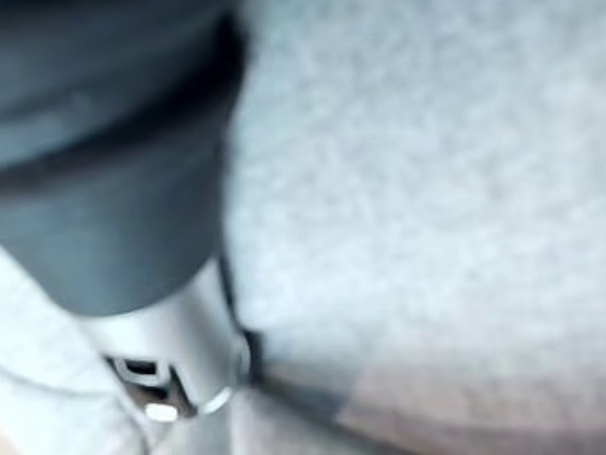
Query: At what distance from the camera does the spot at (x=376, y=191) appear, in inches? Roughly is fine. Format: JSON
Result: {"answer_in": 3}
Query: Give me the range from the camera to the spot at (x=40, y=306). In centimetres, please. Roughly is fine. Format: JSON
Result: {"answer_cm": 8}
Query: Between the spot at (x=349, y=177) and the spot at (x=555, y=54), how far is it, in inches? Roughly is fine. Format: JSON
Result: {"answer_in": 1}
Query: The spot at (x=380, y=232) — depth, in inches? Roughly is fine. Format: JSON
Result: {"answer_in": 3}
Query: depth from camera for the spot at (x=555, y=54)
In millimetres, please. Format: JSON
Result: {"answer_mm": 66}
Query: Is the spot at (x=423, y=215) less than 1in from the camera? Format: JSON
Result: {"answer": false}
